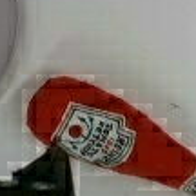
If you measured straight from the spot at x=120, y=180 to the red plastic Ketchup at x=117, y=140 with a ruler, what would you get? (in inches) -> 2.4 inches
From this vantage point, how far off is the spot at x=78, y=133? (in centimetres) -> 53.4 centimetres
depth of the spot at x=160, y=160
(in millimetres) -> 550 millimetres
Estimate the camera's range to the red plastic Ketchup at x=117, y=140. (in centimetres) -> 54.1 centimetres
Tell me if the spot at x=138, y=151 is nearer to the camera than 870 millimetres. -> yes
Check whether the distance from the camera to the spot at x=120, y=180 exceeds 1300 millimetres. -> no
